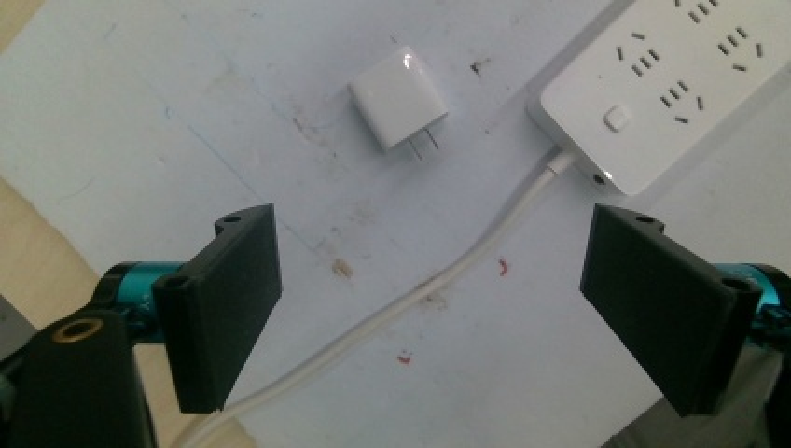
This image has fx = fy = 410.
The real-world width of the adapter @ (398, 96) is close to 5 cm.
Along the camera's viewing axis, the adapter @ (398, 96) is 25 cm out.
